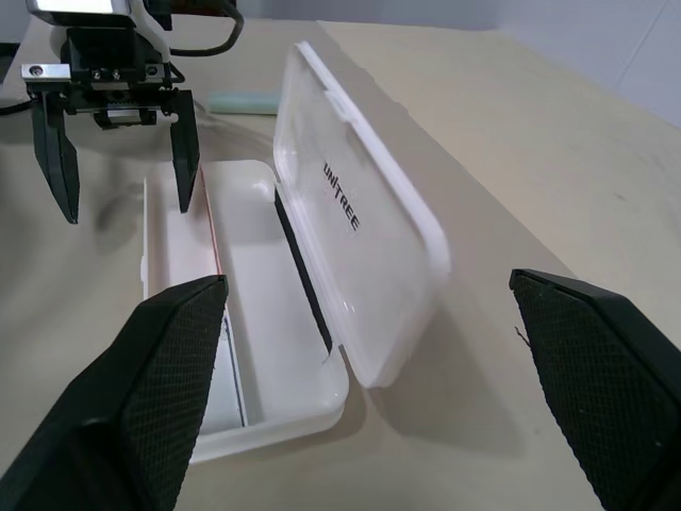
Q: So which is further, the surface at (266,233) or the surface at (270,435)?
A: the surface at (266,233)
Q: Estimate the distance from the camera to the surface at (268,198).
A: 29.2 centimeters
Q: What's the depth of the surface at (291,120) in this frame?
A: 25.7 centimeters
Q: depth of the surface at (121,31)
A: 22.1 centimeters
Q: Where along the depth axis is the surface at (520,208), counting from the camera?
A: 33.7 centimeters
